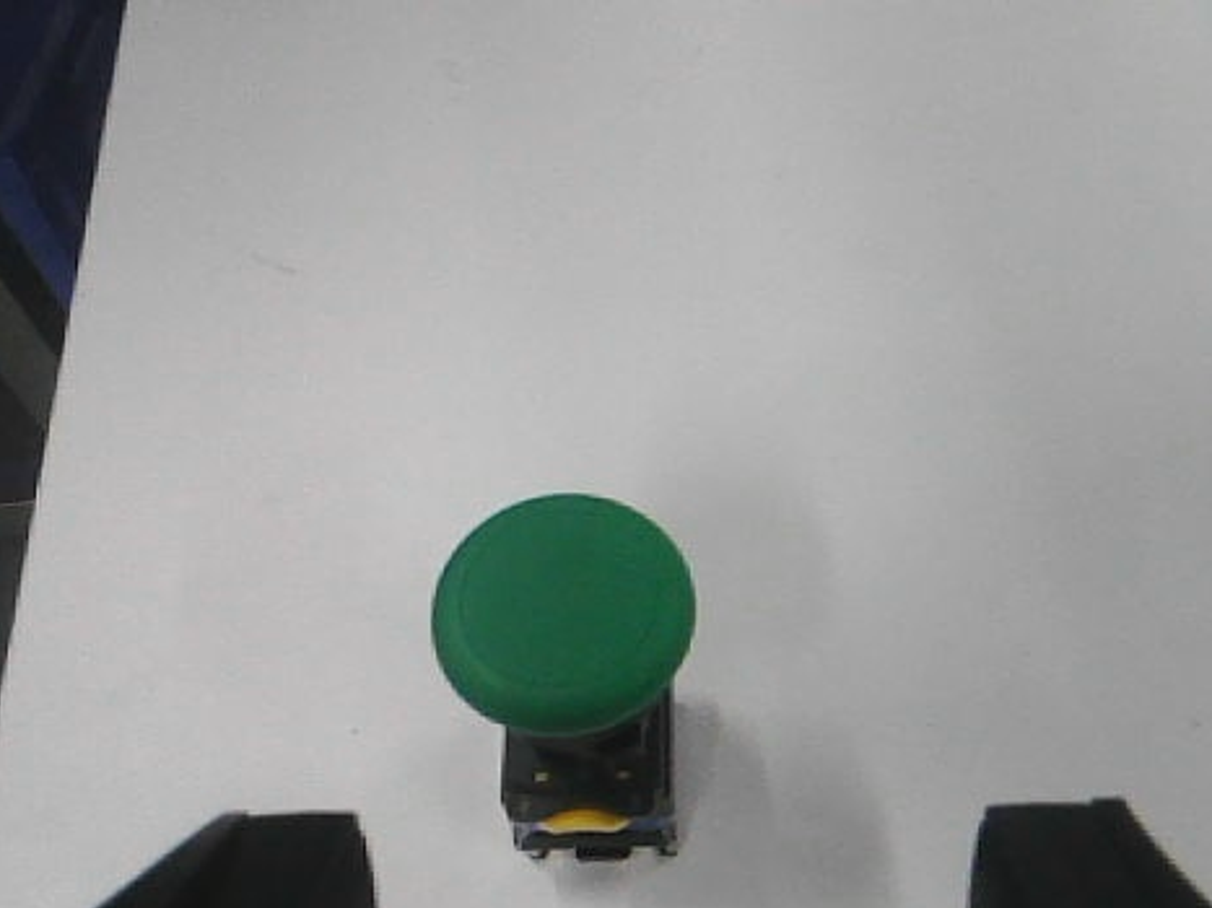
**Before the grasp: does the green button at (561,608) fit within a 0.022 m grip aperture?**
No.

